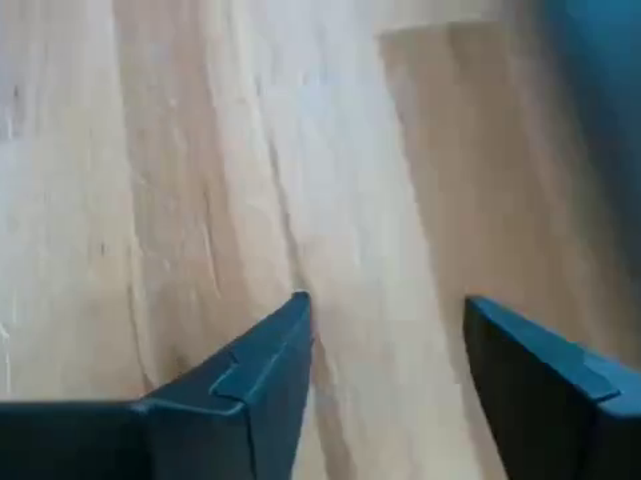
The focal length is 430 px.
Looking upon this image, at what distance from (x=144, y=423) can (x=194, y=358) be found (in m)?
0.099

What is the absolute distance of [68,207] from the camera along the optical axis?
0.137 metres

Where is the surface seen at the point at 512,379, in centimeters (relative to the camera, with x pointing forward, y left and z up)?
(7.9, -3.6, -2.6)

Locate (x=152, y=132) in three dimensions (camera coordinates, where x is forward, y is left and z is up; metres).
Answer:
(0.142, 0.053, 0.034)

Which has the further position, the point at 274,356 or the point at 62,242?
the point at 62,242

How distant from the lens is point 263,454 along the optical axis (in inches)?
2.54

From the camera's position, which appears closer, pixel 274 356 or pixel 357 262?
pixel 274 356

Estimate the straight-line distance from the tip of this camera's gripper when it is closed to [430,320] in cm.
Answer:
2.8

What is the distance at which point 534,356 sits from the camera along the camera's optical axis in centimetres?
7.1

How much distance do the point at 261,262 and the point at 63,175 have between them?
0.220 ft

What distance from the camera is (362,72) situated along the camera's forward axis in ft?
0.482

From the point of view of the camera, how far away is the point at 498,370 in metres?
0.084

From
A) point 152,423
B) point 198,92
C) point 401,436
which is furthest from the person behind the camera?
point 198,92

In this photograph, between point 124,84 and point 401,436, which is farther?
point 124,84

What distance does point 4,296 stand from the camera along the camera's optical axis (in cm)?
13.2

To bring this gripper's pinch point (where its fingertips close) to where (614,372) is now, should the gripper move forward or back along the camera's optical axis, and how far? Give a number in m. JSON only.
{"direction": "back", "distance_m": 0.045}

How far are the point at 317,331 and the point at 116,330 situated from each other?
0.191 feet

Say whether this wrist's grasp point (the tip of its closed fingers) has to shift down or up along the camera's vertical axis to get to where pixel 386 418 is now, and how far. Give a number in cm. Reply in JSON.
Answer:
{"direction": "down", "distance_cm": 3.4}

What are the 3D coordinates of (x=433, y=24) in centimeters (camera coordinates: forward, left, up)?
(15.1, -4.0, 7.7)

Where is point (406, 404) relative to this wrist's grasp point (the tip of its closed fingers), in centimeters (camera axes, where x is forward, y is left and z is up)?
(1.8, -0.7, -3.0)

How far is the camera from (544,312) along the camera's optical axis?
0.132 meters

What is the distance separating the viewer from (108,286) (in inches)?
5.23

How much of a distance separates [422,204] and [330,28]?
0.228ft

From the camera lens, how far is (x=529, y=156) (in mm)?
141

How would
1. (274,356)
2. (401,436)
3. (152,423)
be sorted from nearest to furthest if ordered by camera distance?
1. (152,423)
2. (274,356)
3. (401,436)

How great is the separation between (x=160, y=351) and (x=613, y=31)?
191 mm

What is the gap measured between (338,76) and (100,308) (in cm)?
10.4
